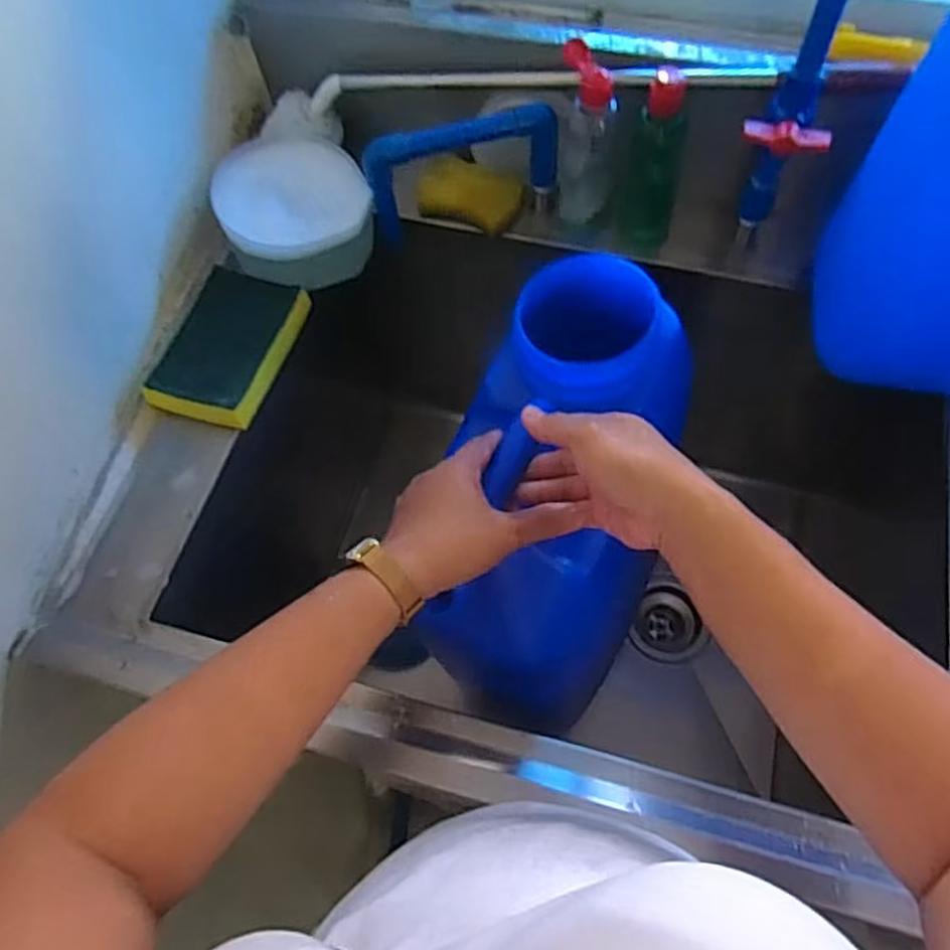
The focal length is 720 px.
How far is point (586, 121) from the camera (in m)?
0.64
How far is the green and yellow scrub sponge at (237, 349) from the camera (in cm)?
66.1
